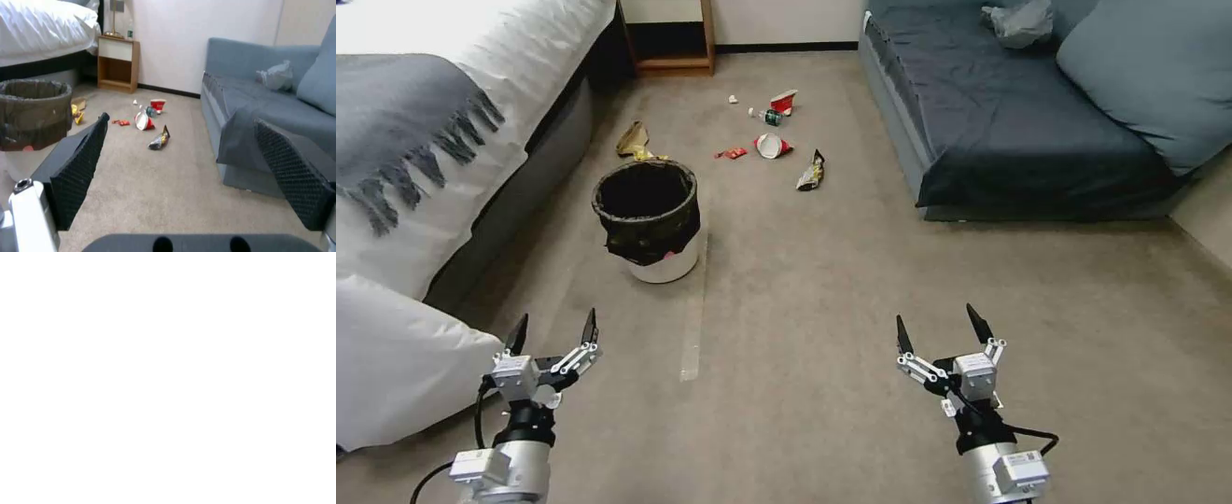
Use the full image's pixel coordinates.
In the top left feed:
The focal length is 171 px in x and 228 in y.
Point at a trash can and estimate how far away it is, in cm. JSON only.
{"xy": [33, 117], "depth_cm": 55.8}
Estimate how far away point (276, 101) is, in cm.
89.5
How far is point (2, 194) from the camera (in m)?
0.551
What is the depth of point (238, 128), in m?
0.665
